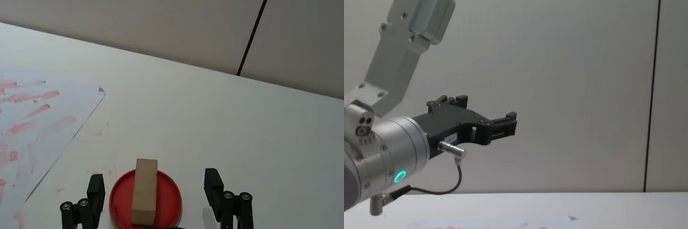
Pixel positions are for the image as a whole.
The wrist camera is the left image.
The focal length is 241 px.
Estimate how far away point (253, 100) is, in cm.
34.4
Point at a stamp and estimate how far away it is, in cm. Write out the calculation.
Pixel: (144, 192)
Edges: (133, 191), (155, 192)
Size in the image = sqrt((155 - 133)**2 + (192 - 191)**2) = 22 px
Actual size ~ 1.8 cm
Distance from the camera = focal length * actual size / size in the image = 241 * 1.8 / 22 = 19.7 cm
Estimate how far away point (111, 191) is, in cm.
21.4
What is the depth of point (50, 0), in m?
0.41
